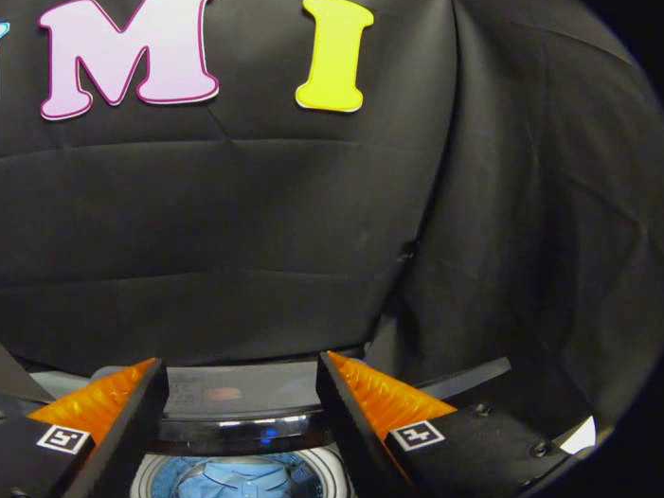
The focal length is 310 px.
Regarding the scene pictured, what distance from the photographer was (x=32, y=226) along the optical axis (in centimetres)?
42.9

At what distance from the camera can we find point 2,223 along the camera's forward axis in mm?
385

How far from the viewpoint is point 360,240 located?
79.1 cm

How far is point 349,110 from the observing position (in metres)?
0.593

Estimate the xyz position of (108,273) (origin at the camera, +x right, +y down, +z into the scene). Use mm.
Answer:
(-494, 68, 564)

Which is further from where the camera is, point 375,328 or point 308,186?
point 375,328

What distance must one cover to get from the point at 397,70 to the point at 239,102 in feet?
1.203

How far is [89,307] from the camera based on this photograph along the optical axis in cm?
58.5

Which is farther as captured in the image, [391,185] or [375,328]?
[375,328]

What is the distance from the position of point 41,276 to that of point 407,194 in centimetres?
94.4

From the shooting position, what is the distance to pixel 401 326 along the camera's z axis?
0.980 meters

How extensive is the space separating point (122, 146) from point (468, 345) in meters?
0.992

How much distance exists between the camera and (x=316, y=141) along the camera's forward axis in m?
0.605

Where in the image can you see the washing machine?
(238,432)

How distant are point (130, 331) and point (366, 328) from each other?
730 mm

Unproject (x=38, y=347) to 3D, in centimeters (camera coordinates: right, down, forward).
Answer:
(-84.6, 37.1, 57.3)

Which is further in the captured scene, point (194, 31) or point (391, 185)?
point (391, 185)

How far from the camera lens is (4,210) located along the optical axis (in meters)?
0.376
